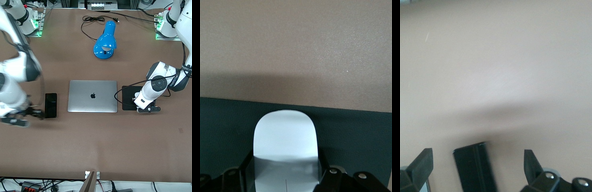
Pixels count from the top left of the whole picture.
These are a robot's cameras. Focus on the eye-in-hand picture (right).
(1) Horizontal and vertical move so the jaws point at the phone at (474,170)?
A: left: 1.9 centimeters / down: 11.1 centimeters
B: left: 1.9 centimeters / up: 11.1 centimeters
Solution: A
